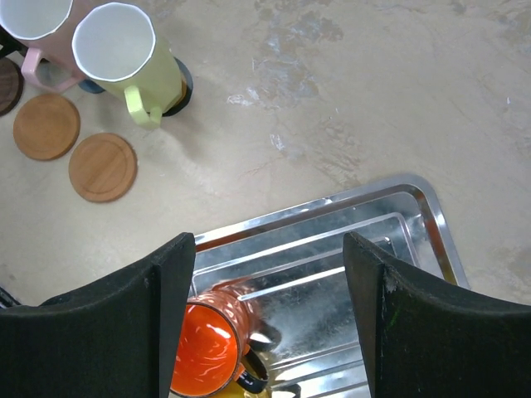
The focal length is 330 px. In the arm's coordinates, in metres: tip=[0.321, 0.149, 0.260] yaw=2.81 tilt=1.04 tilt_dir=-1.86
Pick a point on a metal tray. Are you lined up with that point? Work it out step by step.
Metal tray: at (332, 203)
Where the gripper would land if lowered straight down: (285, 246)
Error right in the image ≈ 0.056 m
Error up in the image ≈ 0.050 m
Image right, in the arm's axes = (cos(yaw), sin(yaw)) = (cos(2.81), sin(2.81)) = (-0.946, 0.326)
Image up, in the arm's axes = (-sin(yaw), cos(yaw)) = (-0.326, -0.946)
Move = error right × image right + error up × image up = 0.056 × (-0.946, 0.326) + 0.050 × (-0.326, -0.946) = (-0.069, -0.029) m
New position = tip + move = (0.321, 0.149) + (-0.069, -0.029) = (0.252, 0.120) m
Distance to move = √((-0.069)² + (-0.029)²) = 0.075 m
Lined up (within 0.02 m)? 0.075 ≥ 0.02, so no
